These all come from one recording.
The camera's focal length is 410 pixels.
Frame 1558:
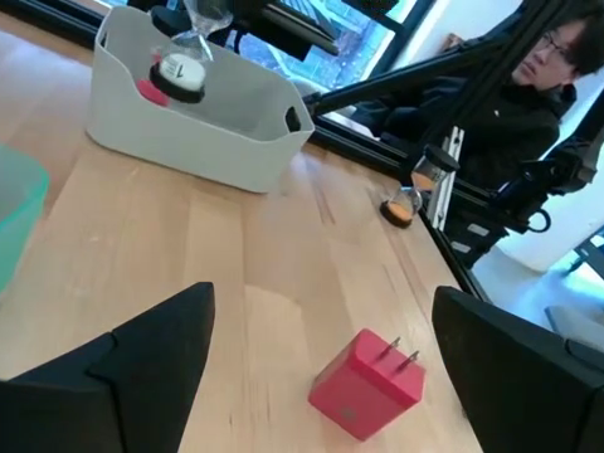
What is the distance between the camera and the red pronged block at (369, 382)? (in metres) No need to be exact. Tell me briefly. The red pronged block at (369, 382) sits about 0.23 m away.
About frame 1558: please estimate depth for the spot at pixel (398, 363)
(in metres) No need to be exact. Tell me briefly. 0.24 m, roughly.
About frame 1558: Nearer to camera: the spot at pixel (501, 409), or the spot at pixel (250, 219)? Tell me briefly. The spot at pixel (501, 409), it seems.
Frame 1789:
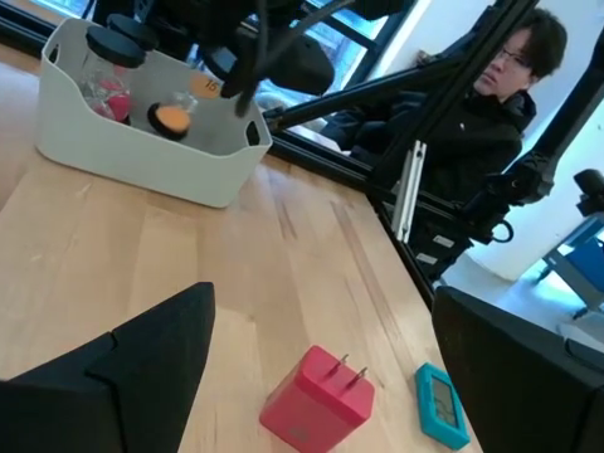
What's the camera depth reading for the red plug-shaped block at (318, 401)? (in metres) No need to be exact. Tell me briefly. 0.23 m, roughly.
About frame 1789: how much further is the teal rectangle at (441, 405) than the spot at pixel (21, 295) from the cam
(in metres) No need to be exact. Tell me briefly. 0.11 m behind.
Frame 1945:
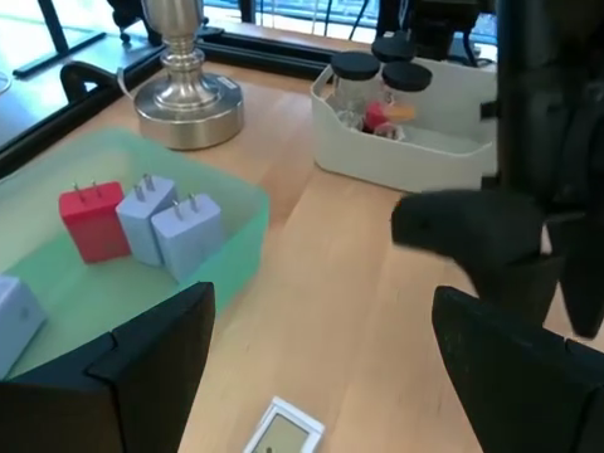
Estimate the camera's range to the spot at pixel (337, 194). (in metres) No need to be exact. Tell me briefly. Its depth is about 0.41 m.
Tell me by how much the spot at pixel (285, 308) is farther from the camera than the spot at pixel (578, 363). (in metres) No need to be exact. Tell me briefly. Approximately 0.24 m.
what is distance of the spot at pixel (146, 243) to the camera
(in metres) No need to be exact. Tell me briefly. Its depth is about 0.31 m.
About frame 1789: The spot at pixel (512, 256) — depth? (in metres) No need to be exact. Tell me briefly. It's about 3.26 m away.
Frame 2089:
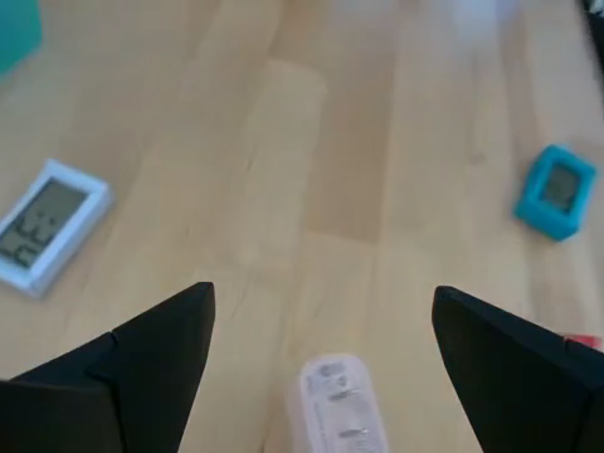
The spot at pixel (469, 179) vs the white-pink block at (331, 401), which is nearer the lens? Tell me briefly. The white-pink block at (331, 401) is the nearer one.
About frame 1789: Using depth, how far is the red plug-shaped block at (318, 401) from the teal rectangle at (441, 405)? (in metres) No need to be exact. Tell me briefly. 0.16 m or so.
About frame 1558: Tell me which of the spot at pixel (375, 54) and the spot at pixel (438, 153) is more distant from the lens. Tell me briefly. The spot at pixel (375, 54) lies farther out.
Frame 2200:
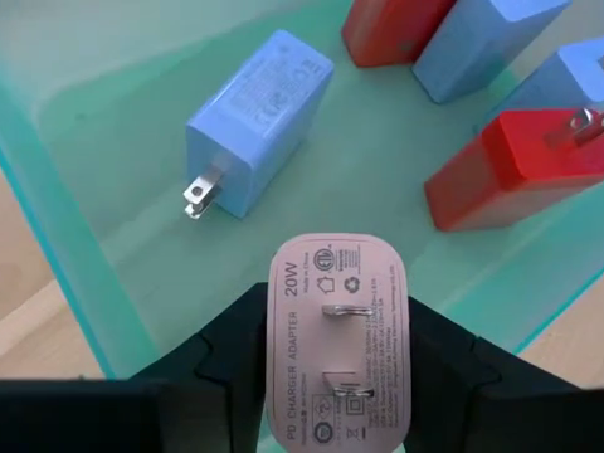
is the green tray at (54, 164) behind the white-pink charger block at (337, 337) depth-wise yes
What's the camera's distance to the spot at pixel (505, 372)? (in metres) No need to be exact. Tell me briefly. Around 0.06 m.
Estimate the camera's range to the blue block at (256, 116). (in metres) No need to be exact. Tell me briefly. Somewhere near 0.13 m.
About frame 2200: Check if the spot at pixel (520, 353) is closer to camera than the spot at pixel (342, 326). no
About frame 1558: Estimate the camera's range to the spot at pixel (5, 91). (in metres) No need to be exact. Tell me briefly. It's roughly 0.33 m from the lens.
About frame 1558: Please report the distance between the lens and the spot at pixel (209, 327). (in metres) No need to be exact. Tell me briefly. It's about 0.10 m away.
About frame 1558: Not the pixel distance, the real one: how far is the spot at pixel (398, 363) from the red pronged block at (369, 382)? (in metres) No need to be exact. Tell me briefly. Estimated: 0.02 m.
